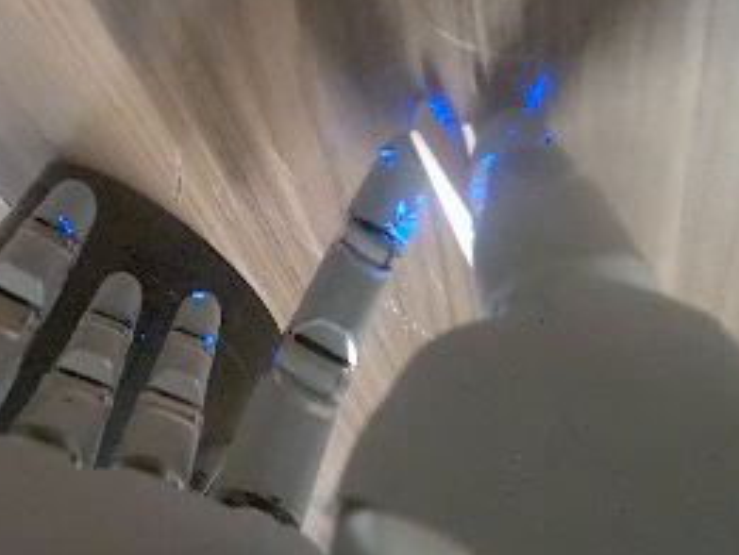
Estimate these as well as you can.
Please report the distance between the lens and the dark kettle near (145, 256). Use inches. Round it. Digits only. 10
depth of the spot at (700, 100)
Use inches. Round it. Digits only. 5
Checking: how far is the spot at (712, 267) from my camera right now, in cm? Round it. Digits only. 16
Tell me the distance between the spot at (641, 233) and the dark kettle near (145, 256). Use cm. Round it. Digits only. 18
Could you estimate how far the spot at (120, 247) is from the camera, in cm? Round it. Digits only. 25
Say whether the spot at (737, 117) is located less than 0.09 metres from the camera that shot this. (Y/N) N
